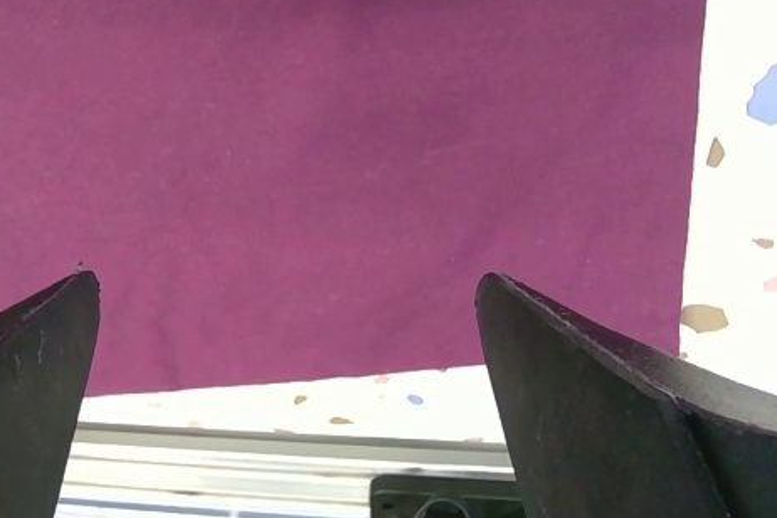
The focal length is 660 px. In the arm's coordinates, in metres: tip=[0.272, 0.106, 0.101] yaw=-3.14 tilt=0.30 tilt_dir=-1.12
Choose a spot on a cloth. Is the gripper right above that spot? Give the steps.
Cloth: pixel (296, 61)
Going straight down, the gripper lands at: (324, 105)
Offset right in the picture ≈ -0.009 m
Offset up in the picture ≈ 0.016 m
Picture right, in the arm's axes = (cos(yaw), sin(yaw)) = (cos(-3.14), sin(-3.14)) = (-1.000, -0.002)
Picture up, in the arm's axes = (-sin(yaw), cos(yaw)) = (0.002, -1.000)
Move = offset right · picture right + offset up · picture up = -0.009 · (-1.000, -0.002) + 0.016 · (0.002, -1.000) = (0.009, -0.016) m
Goal = tip + move = (0.272, 0.106) + (0.009, -0.016) = (0.281, 0.090) m
Distance to move = √(0.009² + (-0.016)²) = 0.018 m
Lined up (within 0.02 m)? 0.018 < 0.02, so yes
